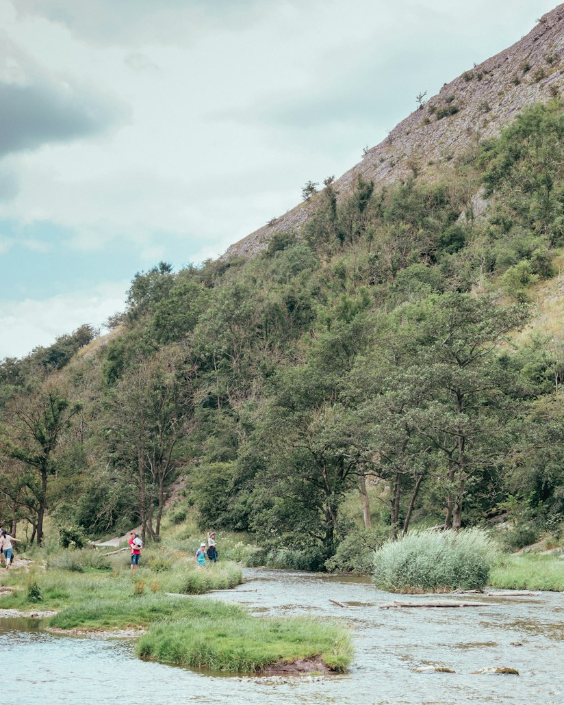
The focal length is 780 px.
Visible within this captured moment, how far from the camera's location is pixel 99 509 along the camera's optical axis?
248ft

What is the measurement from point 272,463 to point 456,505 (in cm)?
1324

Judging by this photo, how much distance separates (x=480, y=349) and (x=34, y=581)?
2981 centimetres

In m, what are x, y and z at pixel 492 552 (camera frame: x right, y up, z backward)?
(8.98, -8.52, -33.10)

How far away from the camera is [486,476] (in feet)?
171

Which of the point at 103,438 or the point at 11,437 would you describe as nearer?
the point at 11,437

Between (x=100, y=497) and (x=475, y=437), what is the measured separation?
137 feet

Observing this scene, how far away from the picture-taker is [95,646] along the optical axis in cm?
1952

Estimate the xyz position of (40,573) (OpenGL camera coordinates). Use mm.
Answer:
(-10644, -9776, -34293)

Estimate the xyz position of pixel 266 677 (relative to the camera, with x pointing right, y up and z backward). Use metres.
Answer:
(-0.31, -6.58, -15.64)

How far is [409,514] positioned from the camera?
44.0 meters

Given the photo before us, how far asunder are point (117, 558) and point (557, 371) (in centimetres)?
3164

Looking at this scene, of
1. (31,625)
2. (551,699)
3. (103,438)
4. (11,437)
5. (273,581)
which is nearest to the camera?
(551,699)

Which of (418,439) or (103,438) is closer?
(418,439)

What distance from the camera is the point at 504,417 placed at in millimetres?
48093

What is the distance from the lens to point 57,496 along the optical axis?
65196 mm

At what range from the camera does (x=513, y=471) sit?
48.2 metres

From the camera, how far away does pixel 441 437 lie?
47304 millimetres

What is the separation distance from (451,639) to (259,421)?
39.6 metres

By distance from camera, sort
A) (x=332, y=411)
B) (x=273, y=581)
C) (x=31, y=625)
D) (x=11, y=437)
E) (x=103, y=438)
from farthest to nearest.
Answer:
(x=103, y=438) → (x=11, y=437) → (x=332, y=411) → (x=273, y=581) → (x=31, y=625)

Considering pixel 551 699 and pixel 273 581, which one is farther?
pixel 273 581

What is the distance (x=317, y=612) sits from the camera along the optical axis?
2500 cm

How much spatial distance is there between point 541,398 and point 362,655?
3341 centimetres
